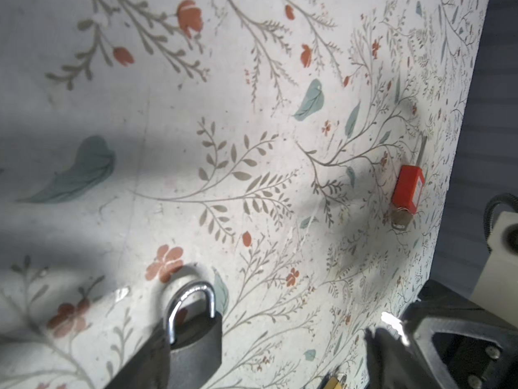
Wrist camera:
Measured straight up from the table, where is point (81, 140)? 0.0 cm
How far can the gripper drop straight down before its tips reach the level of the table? 5.3 cm
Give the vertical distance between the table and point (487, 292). 10.5 cm
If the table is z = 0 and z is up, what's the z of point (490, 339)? 11.2 cm
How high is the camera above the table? 10.4 cm
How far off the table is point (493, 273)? 10.6 cm
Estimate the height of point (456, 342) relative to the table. 9.6 cm
